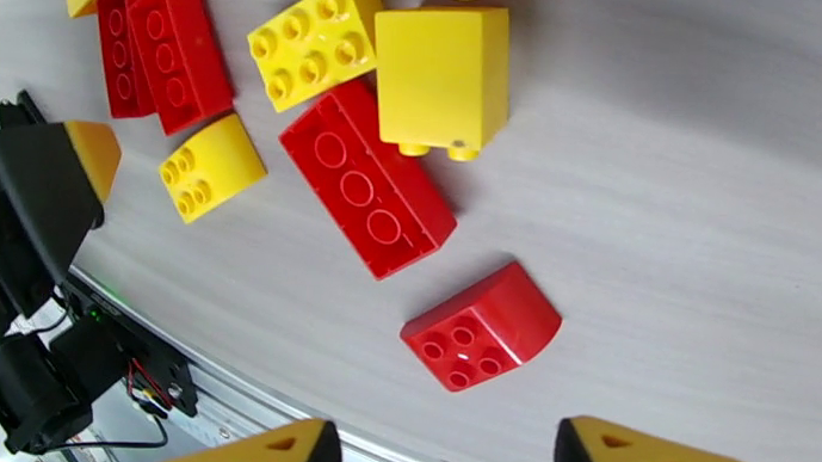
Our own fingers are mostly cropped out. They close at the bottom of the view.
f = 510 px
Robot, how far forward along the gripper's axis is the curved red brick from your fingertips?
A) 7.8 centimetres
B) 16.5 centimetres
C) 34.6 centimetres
A
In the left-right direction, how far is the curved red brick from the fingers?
0.7 centimetres to the right
